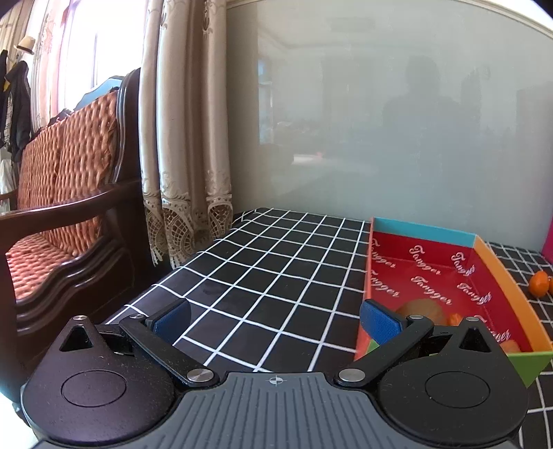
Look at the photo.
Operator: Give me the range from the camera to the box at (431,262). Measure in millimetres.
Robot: 323 mm
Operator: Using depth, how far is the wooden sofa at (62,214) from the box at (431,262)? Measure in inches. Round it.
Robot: 26 in
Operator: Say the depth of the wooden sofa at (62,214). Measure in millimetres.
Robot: 384 mm
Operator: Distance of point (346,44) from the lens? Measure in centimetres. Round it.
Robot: 41 cm
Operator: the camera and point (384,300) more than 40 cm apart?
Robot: nope
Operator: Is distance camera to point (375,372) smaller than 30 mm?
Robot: nope
